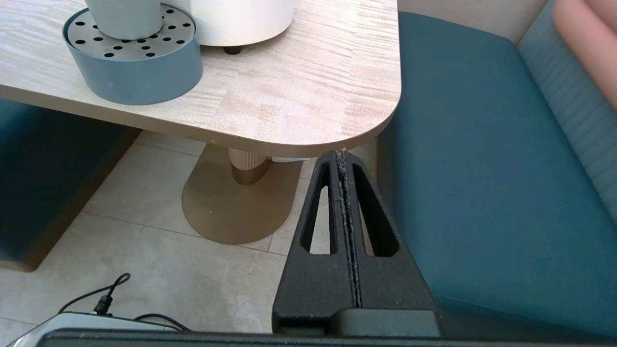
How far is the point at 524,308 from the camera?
0.558 meters

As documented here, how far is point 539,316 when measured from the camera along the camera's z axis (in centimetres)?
55.7
